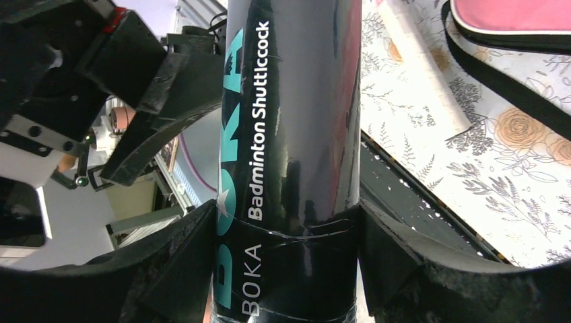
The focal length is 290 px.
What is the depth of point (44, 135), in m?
0.150
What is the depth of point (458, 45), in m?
0.289
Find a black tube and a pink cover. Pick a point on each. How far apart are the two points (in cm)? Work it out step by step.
Black tube: at (286, 268), depth: about 10.6 cm
Pink cover: at (492, 16), depth: about 24.9 cm
Difference across the image: about 24.4 cm
Depth difference = 24.9 - 10.6 = 14.3 cm
Distance = sqrt(difference across the image^2 + depth difference^2) = sqrt(24.4^2 + 14.3^2) = 28.3 cm
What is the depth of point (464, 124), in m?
0.283
